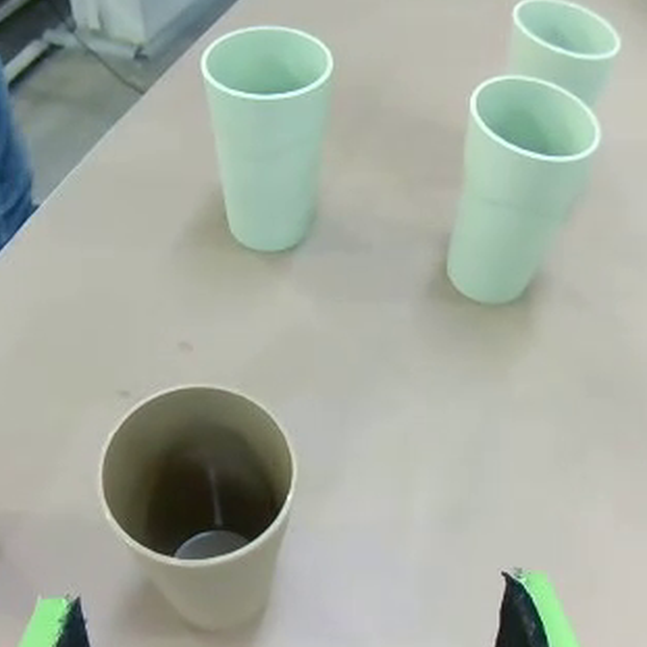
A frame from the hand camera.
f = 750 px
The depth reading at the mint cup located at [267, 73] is 51.7 cm.
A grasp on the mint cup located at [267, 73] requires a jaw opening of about 7.5 cm.
